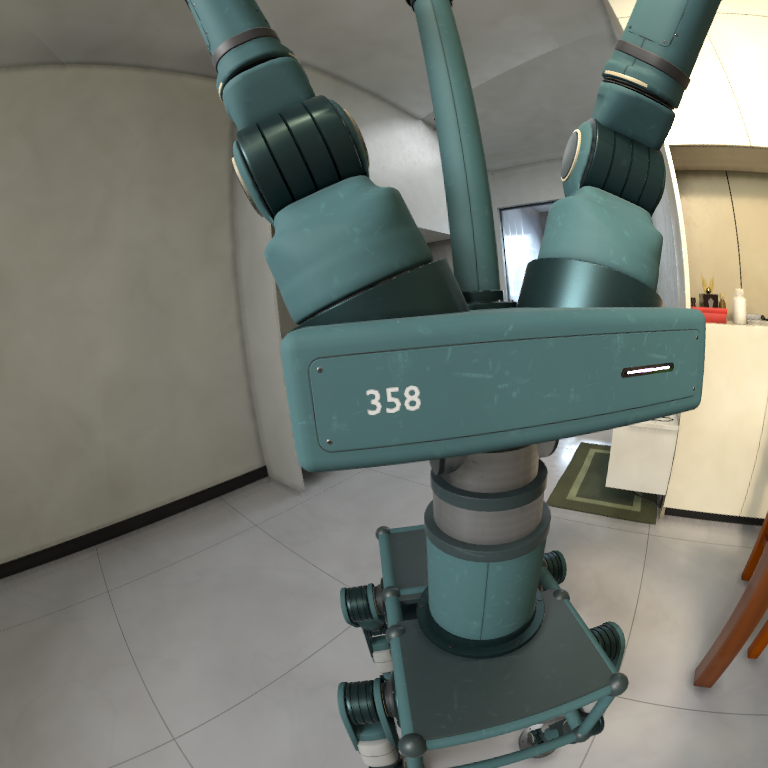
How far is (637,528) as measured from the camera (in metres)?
1.182

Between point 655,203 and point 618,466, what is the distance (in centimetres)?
135.8

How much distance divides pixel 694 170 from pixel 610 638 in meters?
1.826

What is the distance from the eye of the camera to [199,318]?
1747 millimetres

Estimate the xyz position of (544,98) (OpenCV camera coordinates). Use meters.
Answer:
(1.258, -2.238, 1.991)

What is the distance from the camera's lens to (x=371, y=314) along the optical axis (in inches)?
10.06

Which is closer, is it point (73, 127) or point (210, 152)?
point (73, 127)

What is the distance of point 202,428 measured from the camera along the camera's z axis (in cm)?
180.4

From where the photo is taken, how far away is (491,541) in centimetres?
35.7

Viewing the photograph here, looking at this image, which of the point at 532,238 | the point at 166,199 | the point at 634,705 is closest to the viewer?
the point at 634,705

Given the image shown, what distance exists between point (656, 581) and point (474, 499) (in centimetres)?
116.2

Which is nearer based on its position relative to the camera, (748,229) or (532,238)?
(748,229)

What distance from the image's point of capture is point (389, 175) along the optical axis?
224.5 cm

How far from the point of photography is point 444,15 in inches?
11.17

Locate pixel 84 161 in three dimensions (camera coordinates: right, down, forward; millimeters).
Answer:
(-1492, -1109, 1096)

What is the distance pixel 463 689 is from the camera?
0.324 m

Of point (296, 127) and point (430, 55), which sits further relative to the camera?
point (430, 55)

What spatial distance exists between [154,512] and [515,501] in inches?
75.67

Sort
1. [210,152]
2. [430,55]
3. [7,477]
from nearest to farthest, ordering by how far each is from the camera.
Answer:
1. [430,55]
2. [7,477]
3. [210,152]

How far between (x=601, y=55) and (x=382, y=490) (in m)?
3.074

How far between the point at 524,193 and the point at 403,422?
4.338 metres

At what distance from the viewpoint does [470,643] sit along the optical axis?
15.12 inches

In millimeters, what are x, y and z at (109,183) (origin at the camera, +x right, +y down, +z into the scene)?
(-1382, -1009, 1235)
